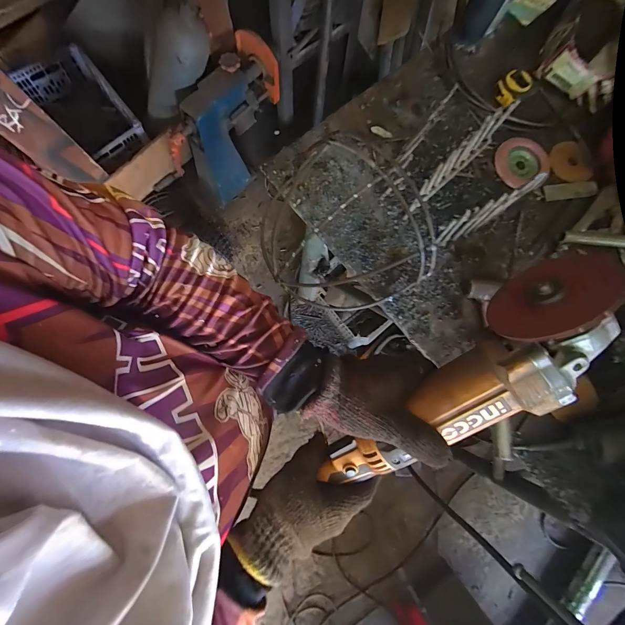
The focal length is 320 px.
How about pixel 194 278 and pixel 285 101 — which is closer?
pixel 194 278

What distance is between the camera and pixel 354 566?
1.174 m

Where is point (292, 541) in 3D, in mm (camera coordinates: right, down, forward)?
(-20, 224, 309)

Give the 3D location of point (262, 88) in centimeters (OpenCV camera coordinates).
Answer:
(-17.8, -80.4, 113.4)

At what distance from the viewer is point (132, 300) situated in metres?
0.279

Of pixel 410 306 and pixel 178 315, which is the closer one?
pixel 178 315

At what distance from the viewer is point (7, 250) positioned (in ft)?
0.555

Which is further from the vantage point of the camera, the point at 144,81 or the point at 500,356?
the point at 144,81

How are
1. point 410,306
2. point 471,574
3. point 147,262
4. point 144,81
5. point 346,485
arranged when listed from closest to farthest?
point 147,262, point 346,485, point 410,306, point 471,574, point 144,81

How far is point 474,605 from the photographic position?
1.057m

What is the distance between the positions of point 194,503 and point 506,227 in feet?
1.790

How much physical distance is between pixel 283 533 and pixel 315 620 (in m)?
1.239

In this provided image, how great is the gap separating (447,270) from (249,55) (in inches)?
43.27

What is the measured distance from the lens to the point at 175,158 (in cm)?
124.0

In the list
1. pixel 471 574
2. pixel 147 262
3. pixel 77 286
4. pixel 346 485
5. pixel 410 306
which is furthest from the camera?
pixel 471 574

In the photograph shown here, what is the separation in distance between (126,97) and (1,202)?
1.711m

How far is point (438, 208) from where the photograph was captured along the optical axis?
1.597 ft

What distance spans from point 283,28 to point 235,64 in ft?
0.742

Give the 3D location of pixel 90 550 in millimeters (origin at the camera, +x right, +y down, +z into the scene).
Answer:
(-108, 116, 154)

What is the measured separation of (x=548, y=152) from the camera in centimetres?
51.1

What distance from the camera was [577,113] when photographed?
53.4 cm

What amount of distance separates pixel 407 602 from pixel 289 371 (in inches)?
53.70

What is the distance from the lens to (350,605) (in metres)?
1.165
